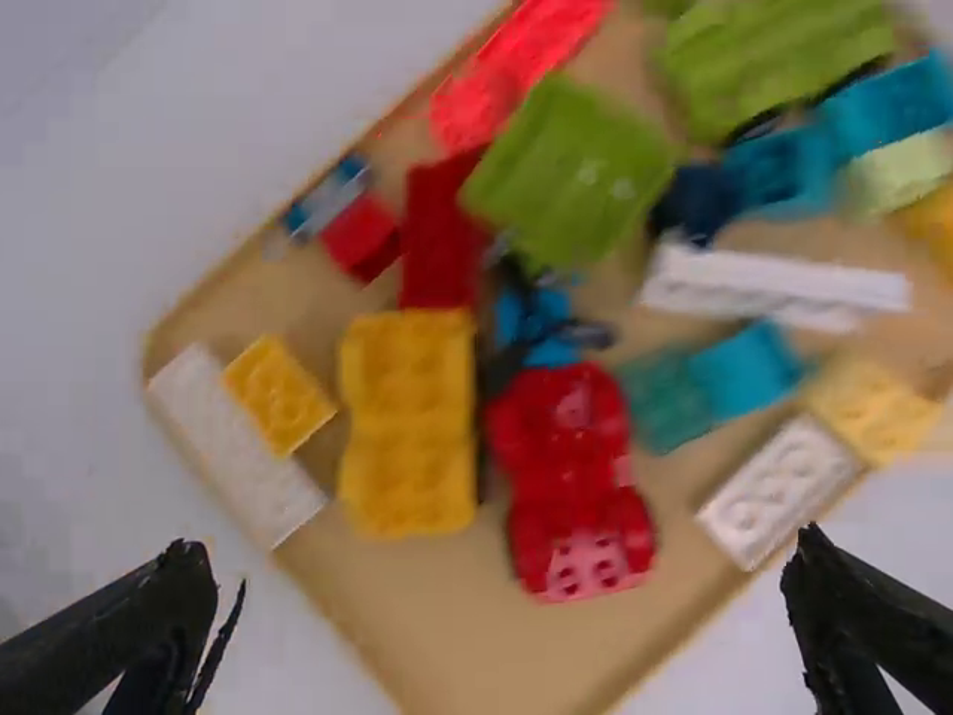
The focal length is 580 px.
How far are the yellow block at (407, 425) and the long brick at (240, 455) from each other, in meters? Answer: 0.086m
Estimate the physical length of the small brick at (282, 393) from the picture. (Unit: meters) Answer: 0.049m
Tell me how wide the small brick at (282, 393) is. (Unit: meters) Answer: 0.034m
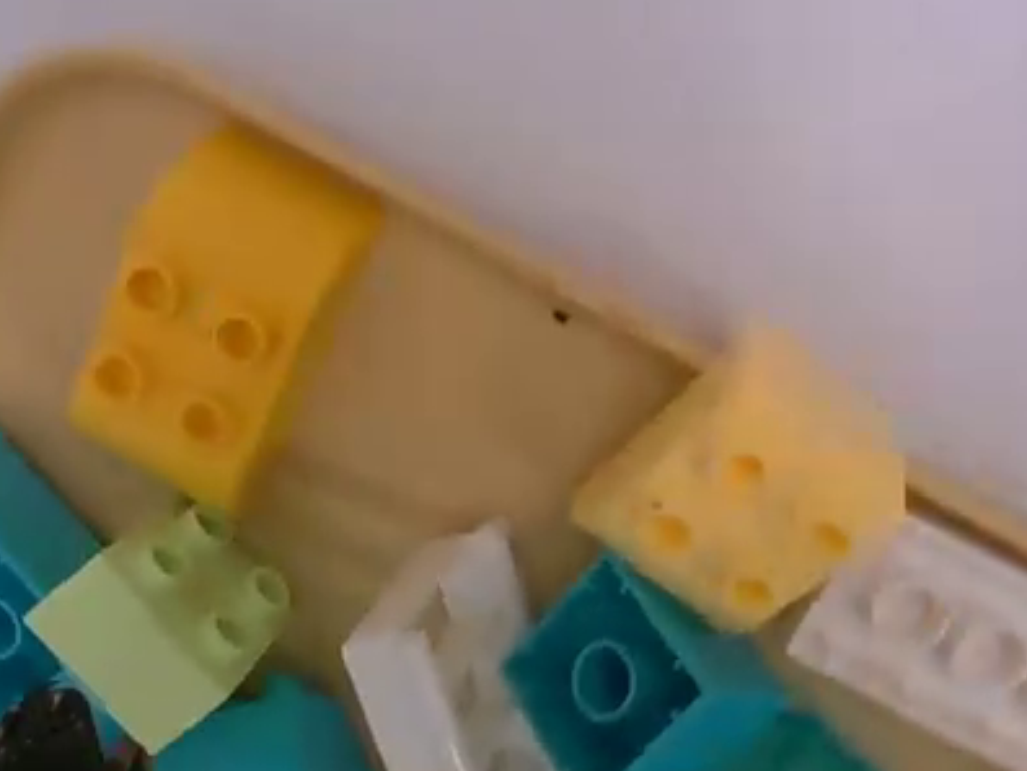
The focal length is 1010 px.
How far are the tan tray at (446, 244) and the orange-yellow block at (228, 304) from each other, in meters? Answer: 0.037m
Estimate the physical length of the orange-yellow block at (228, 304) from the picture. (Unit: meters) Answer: 0.058m
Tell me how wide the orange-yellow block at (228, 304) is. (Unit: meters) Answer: 0.033m
